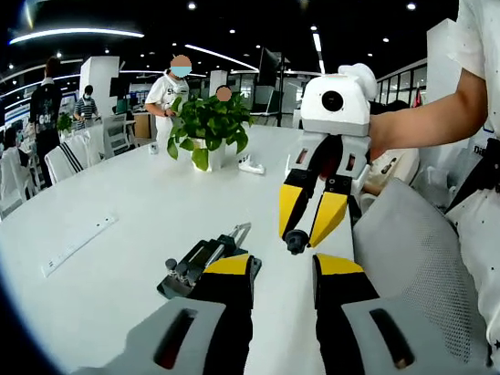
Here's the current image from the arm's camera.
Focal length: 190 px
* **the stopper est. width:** 1.8 cm
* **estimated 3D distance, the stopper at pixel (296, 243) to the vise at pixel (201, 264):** 19.0 cm
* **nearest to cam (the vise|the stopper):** the stopper
